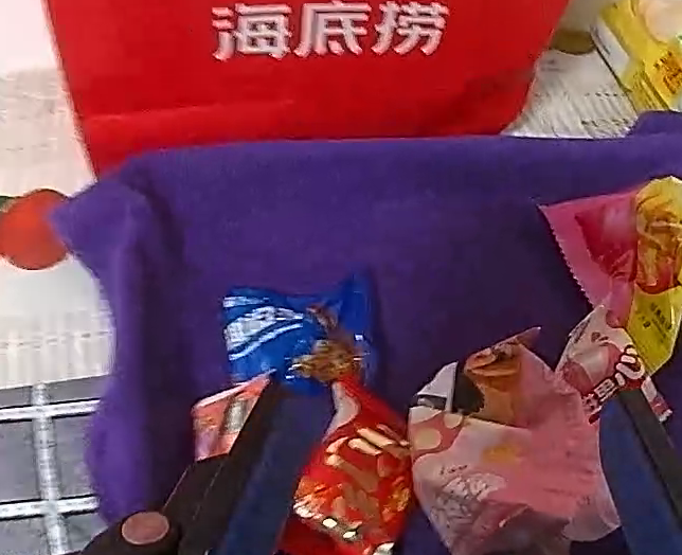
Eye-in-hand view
<question>If I'm looking through this camera, how far away is the spot at (312, 172)?
1. 21.9 inches
2. 42.9 inches
3. 11.2 inches
4. 5.7 inches</question>
<answer>3</answer>
<question>Distance from camera: which is greater, the spot at (544, 85) or the spot at (512, 302)?
1. the spot at (512, 302)
2. the spot at (544, 85)</question>
<answer>2</answer>
<question>Distance, the spot at (168, 537) to the spot at (544, 85)?
1. 14.7 inches
2. 7.6 inches</question>
<answer>1</answer>
<question>What depth would a depth sensor at the camera report for the spot at (513, 315)?
1. 15.5 inches
2. 5.6 inches
3. 7.9 inches
4. 11.1 inches</question>
<answer>4</answer>
<question>Assess if the spot at (461, 476) is at a larger distance from the camera than the spot at (168, 537).
1. No
2. Yes</question>
<answer>2</answer>
<question>The spot at (513, 315) is how far from the spot at (204, 431)?
1. 8.8 inches
2. 5.6 inches</question>
<answer>2</answer>
<question>What's the 3D distance the spot at (461, 476) to the spot at (512, 302)?
1. 21.8 inches
2. 9.9 inches
3. 47.7 inches
4. 4.5 inches</question>
<answer>4</answer>
